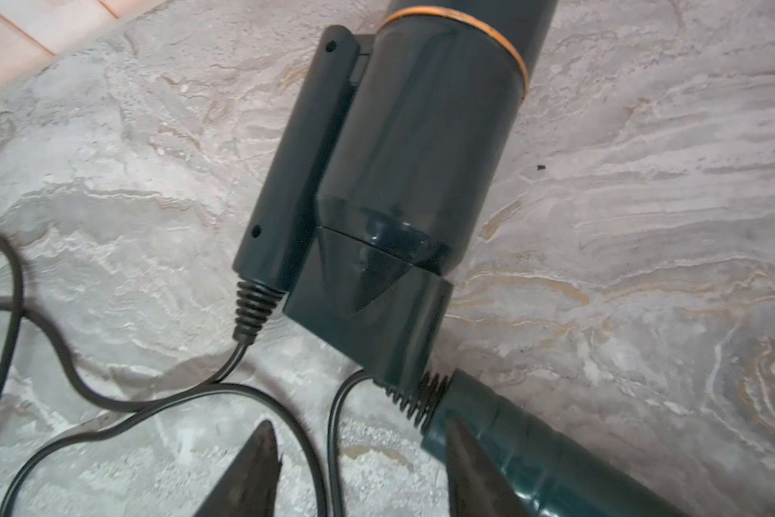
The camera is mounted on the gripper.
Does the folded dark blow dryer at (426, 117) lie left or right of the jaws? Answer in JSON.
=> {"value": "right"}
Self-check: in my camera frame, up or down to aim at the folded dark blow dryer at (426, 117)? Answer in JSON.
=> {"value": "up"}
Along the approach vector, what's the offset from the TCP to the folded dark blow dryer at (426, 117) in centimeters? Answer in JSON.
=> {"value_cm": 6.5}
